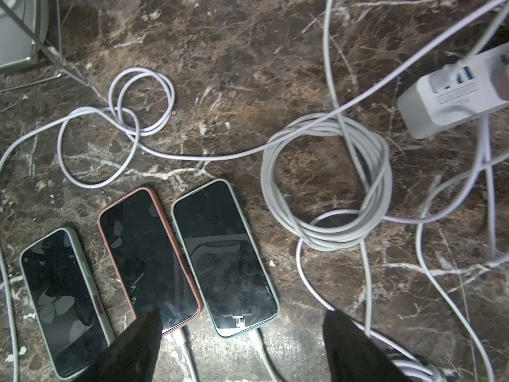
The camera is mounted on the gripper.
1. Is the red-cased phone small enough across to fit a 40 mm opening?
no
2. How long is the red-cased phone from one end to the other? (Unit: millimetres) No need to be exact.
151 mm
